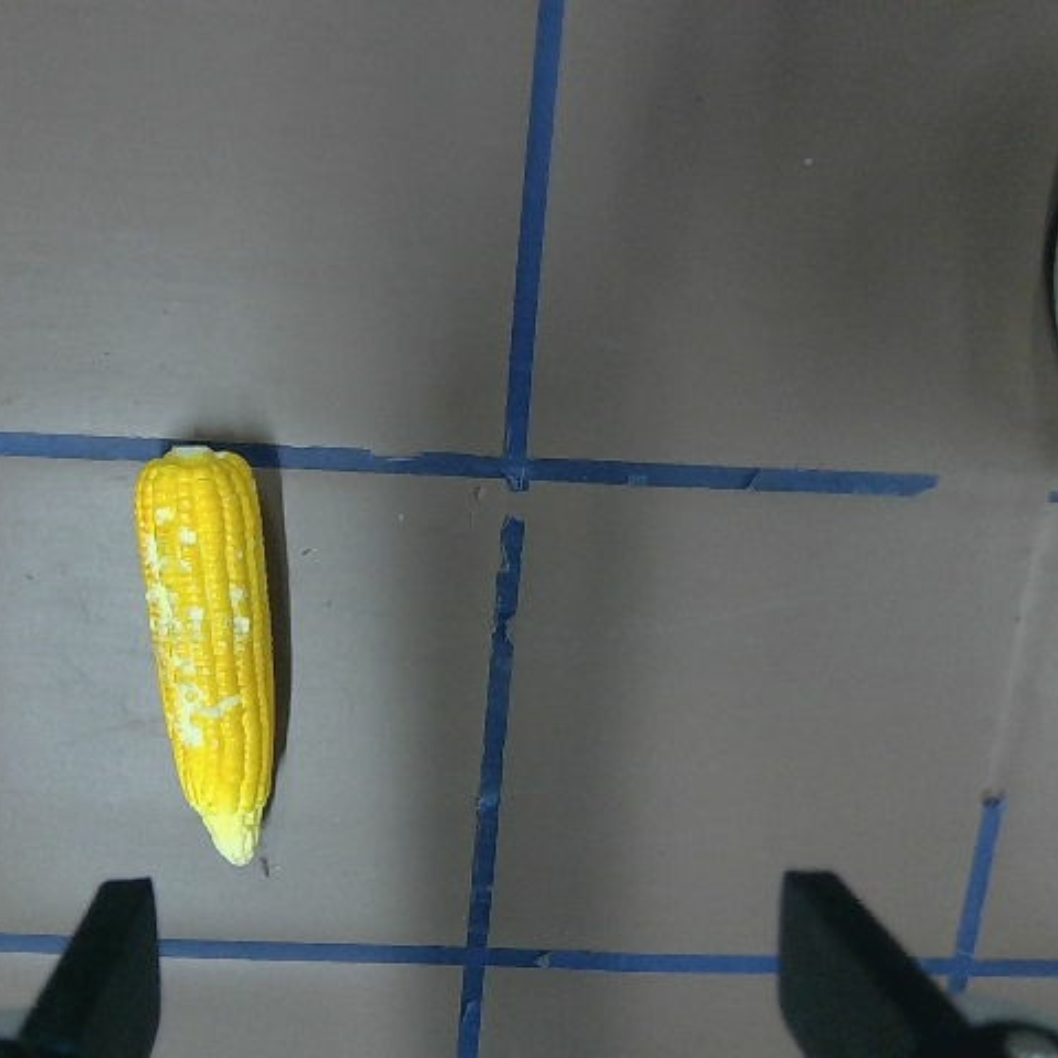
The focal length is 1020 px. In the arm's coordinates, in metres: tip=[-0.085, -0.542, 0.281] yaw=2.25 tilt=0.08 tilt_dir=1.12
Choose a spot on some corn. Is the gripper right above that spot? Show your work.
Corn: pixel (208, 651)
Spot straight below the gripper: (390, 541)
Error right in the image ~ -0.075 m
Error up in the image ~ -0.034 m
Image right, in the arm's axes = (cos(yaw), sin(yaw)) = (cos(2.25), sin(2.25)) = (-0.628, 0.778)
Image up, in the arm's axes = (-sin(yaw), cos(yaw)) = (-0.778, -0.628)
Move = error right * image right + error up * image up = -0.075 * (-0.628, 0.778) + (-0.034) * (-0.778, -0.628) = (0.074, -0.037) m
Goal = tip + move = (-0.085, -0.542) + (0.074, -0.037) = (-0.011, -0.579) m
Length of the move = sqrt(0.074**2 + (-0.037)**2) = 0.083 m
Lined up (within 0.02 m)? 0.083 >= 0.02, so no
